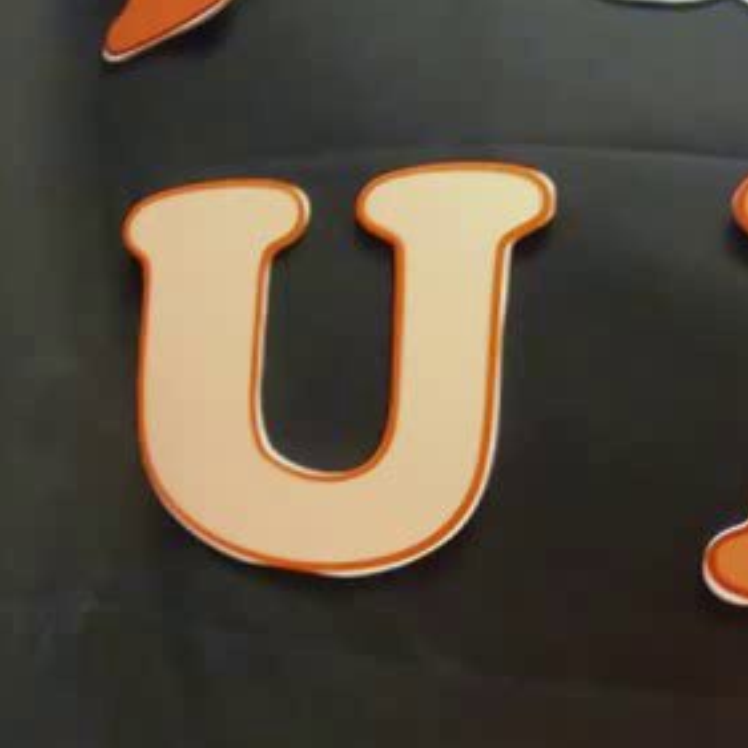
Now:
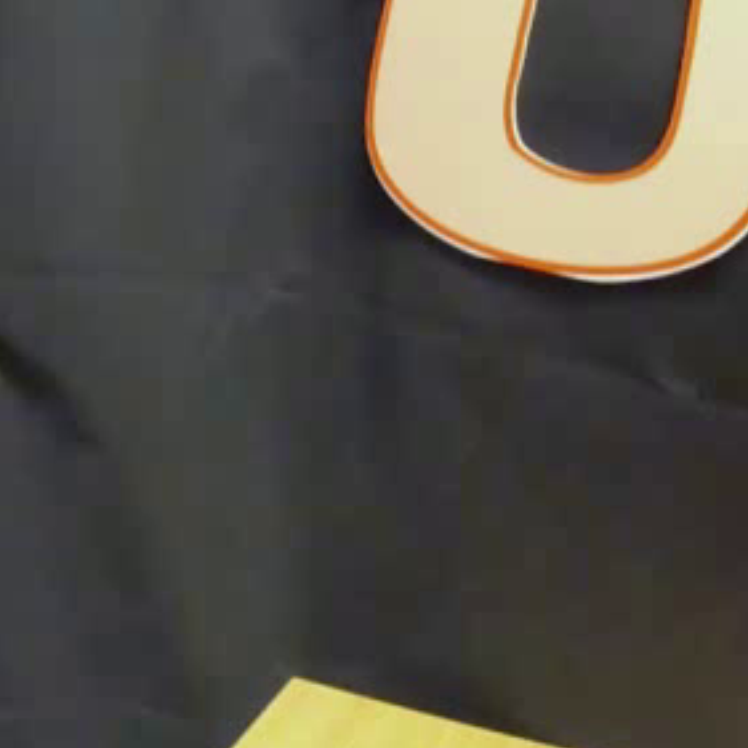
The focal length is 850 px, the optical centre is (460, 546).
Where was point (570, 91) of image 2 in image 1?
[306, 385]
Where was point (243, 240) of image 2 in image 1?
[43, 556]
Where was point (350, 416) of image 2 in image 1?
[157, 711]
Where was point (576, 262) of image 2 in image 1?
[331, 560]
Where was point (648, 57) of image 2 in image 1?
[367, 339]
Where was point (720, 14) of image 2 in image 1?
[421, 286]
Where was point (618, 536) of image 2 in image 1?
out of view
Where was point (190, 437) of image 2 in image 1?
[23, 736]
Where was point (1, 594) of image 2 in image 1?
out of view
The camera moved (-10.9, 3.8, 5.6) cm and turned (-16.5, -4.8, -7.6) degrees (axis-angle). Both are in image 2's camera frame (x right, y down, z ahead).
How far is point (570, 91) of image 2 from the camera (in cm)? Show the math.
Same point in image 1: (306, 385)
Lens distortion: too large to triangulate
Depth ≈ 48.5 cm
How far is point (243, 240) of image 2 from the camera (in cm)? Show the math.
Same point in image 1: (43, 556)
Lens distortion: too large to triangulate
Depth ≈ 55.6 cm
